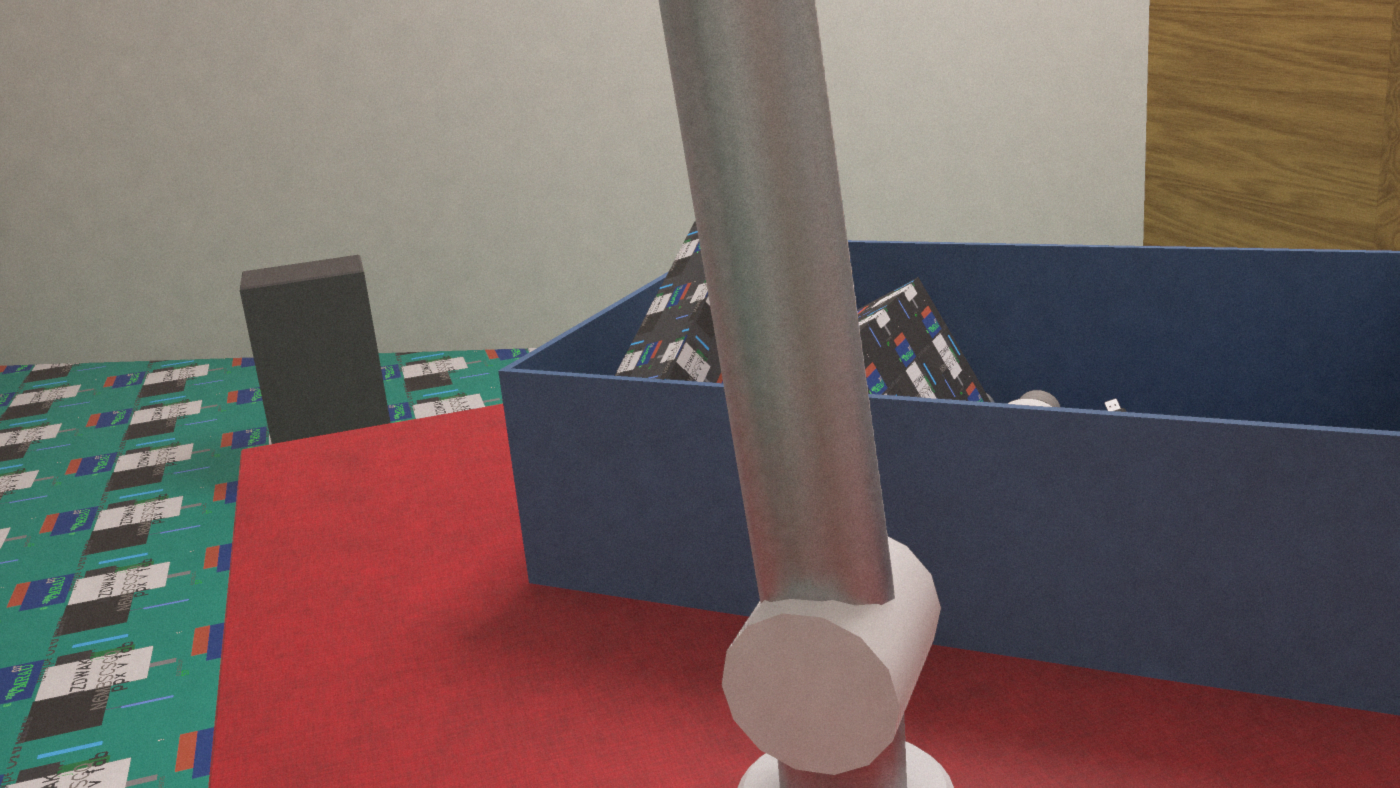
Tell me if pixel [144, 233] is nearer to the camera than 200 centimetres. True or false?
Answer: false
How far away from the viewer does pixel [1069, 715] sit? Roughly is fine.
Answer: 78 centimetres
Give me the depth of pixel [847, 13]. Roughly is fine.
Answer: 359 centimetres
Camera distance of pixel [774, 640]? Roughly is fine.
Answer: 61 centimetres
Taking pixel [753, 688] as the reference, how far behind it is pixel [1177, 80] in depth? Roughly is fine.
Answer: 173 centimetres
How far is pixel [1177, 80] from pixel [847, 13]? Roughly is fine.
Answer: 140 centimetres
